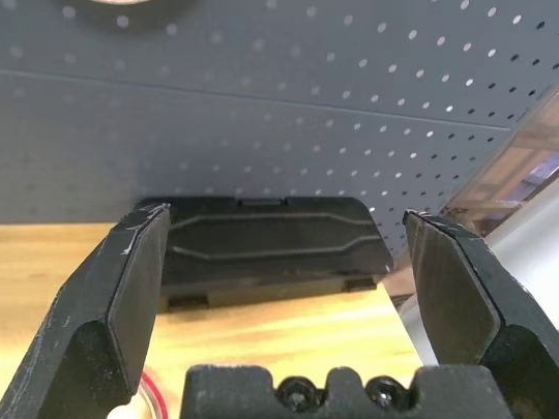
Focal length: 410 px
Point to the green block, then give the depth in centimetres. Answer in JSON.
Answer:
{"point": null, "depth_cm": null}
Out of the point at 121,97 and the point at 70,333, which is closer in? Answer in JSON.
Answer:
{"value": "point at 70,333"}
